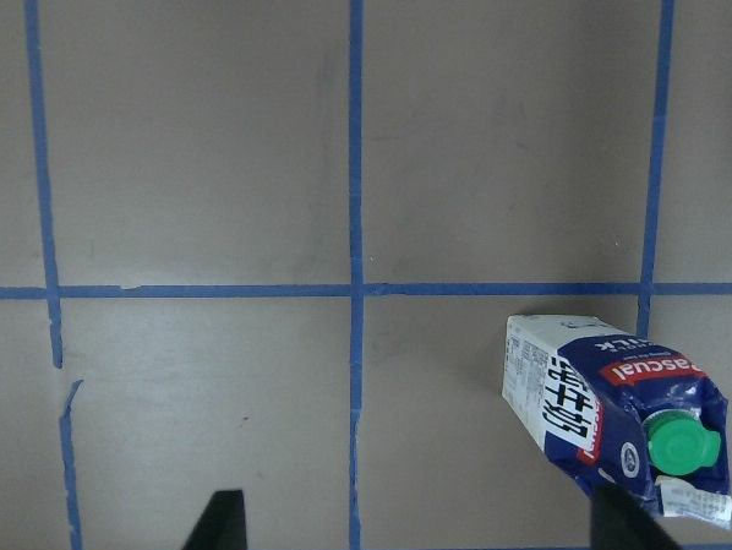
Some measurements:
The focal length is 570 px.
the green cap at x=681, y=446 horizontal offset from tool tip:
Right: 144 mm
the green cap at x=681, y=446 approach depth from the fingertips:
123 mm
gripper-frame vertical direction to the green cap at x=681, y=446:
Down
